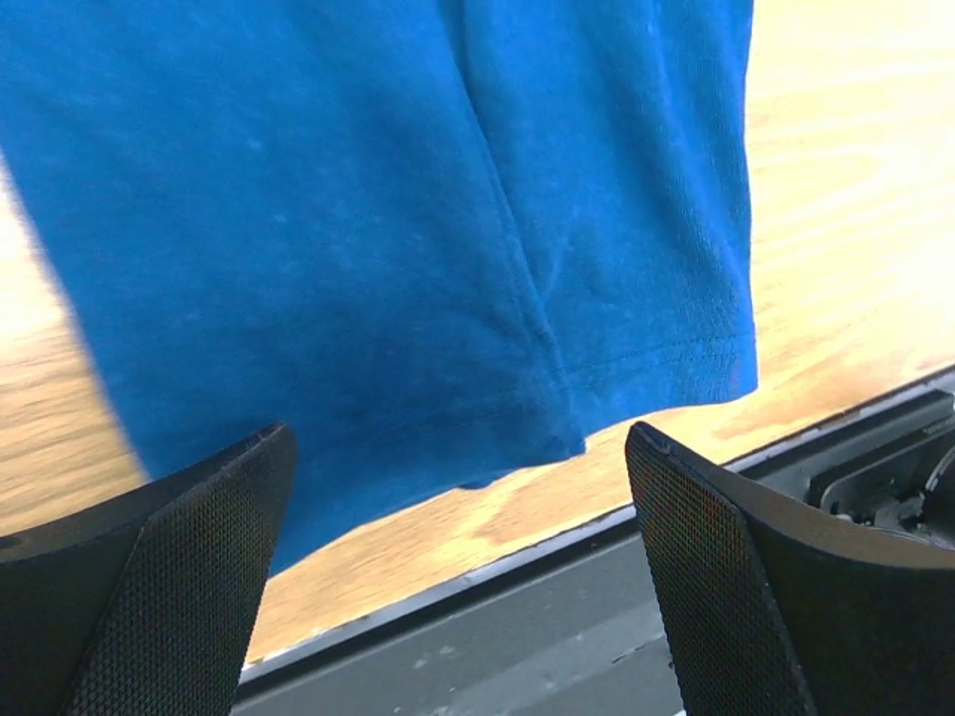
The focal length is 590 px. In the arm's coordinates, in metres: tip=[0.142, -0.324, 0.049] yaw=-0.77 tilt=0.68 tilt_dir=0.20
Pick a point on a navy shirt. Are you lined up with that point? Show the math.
Navy shirt: pixel (436, 234)
Spot straight below the gripper: (424, 404)
Error right in the picture ≈ 0.004 m
Error up in the picture ≈ 0.048 m
Picture right, in the arm's axes = (cos(yaw), sin(yaw)) = (cos(-0.77), sin(-0.77)) = (0.718, -0.696)
Picture up, in the arm's axes = (-sin(yaw), cos(yaw)) = (0.696, 0.718)
Move = error right * picture right + error up * picture up = 0.004 * (0.718, -0.696) + 0.048 * (0.696, 0.718) = (0.036, 0.032) m
Target = tip + move = (0.142, -0.324) + (0.036, 0.032) = (0.178, -0.292) m
Length of the move = sqrt(0.036^2 + 0.032^2) = 0.048 m
Lined up (within 0.02 m)? 0.048 >= 0.02, so no
